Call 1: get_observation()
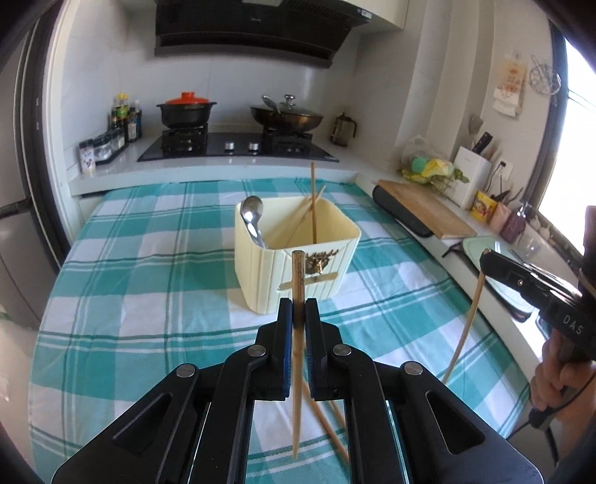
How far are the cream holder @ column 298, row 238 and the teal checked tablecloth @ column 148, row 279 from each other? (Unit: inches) Looks like 10.7 in.
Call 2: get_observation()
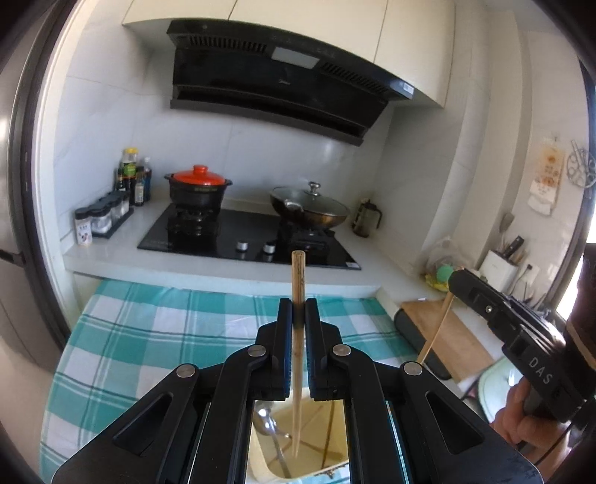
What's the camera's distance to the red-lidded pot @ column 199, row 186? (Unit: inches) About 26.4 in.
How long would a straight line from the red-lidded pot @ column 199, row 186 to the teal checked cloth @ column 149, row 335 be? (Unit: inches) ~18.5 in
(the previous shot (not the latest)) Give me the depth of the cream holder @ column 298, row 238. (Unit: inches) About 15.8 in.
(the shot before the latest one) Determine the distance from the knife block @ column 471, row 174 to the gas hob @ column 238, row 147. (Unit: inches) Best guess: 37.3 in.
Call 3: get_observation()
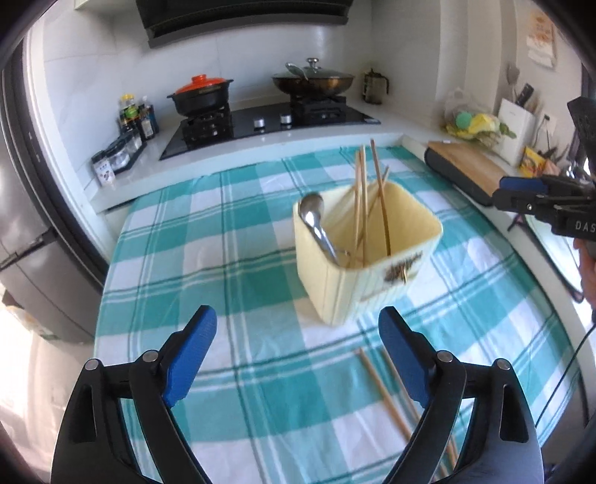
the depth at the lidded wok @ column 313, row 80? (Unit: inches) 24.0 in, roughly.
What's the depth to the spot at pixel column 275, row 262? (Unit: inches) The depth is 14.6 in.
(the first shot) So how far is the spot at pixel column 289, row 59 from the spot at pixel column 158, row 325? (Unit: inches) It's about 49.9 in.
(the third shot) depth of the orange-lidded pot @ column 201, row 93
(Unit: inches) Roughly 23.1 in from the viewpoint.
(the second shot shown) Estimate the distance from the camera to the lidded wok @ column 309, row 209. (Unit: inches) It's about 29.4 in away.
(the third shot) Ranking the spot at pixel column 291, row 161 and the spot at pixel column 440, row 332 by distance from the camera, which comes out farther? I think the spot at pixel column 291, row 161.
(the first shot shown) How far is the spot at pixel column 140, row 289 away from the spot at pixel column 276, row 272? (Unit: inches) Straight line: 9.3 in.
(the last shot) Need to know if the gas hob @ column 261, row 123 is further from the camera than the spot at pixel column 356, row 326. yep
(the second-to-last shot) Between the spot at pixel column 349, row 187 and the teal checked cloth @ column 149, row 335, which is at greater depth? The spot at pixel column 349, row 187 is more distant.
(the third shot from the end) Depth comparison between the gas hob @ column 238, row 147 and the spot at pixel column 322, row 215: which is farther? The gas hob @ column 238, row 147 is the farther one.
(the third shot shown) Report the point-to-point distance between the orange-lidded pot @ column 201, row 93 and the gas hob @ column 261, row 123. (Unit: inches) It comes to 9.4 in.
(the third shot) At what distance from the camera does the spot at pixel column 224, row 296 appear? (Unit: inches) The camera is 13.0 in from the spot at pixel column 224, row 296.
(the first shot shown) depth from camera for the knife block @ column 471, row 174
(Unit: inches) About 28.1 in from the camera.
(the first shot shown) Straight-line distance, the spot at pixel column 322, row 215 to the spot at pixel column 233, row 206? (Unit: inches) Close to 10.5 in.
